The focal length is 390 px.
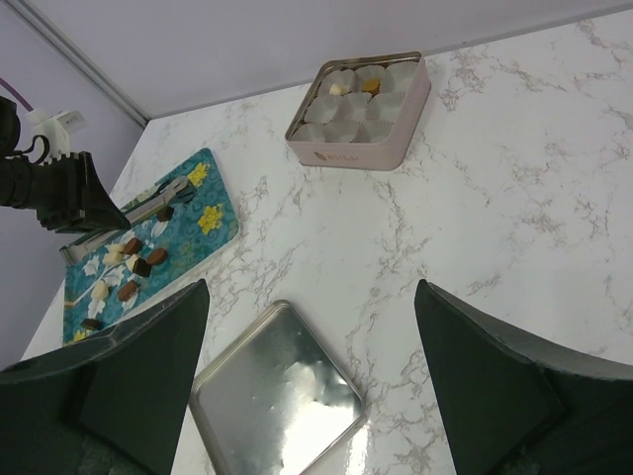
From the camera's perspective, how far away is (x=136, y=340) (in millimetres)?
91

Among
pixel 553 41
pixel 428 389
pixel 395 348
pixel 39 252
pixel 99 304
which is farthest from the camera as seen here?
pixel 39 252

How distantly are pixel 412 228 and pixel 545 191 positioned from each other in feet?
0.508

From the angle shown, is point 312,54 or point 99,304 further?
point 312,54

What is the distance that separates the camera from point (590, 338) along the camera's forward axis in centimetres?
35.2

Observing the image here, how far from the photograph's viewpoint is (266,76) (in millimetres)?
805

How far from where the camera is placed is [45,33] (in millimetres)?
799

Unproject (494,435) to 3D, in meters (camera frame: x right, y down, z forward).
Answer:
(0.040, 0.044, 0.085)

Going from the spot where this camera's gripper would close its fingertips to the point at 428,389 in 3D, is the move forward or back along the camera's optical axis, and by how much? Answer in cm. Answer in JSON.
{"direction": "forward", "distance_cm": 24.2}

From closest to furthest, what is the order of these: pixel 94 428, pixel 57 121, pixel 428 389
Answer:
pixel 94 428, pixel 428 389, pixel 57 121

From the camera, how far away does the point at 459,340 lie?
10.4cm

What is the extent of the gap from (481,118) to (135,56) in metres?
0.727

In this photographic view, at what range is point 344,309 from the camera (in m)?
0.477

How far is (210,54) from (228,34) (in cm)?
7.5

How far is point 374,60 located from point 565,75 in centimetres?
27.1

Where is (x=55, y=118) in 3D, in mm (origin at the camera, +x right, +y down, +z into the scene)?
(-332, -154, 489)

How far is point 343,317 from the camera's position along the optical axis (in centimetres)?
47.1

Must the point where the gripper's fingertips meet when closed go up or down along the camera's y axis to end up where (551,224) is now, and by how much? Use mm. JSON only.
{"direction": "up", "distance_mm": 36}

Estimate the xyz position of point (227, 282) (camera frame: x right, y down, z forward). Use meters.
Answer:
(-0.131, 0.066, 0.582)

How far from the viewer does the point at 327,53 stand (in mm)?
722

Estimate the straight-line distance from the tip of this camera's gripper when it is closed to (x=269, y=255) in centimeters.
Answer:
42.8

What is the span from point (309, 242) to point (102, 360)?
1.565ft

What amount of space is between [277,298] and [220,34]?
0.532 m

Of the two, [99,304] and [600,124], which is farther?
[99,304]

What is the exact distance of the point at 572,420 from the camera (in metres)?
0.059

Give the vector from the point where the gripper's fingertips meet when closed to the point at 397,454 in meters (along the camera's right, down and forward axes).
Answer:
(0.082, 0.190, 0.225)

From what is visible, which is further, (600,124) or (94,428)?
(600,124)
